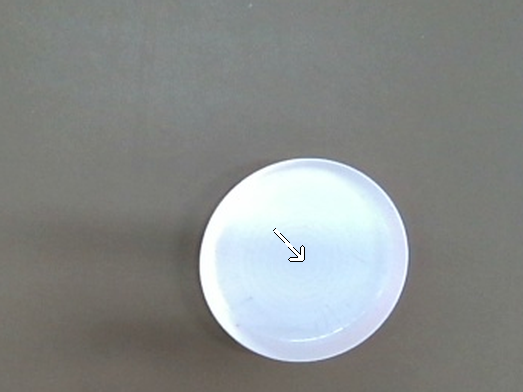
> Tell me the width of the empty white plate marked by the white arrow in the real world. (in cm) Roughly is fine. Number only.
19
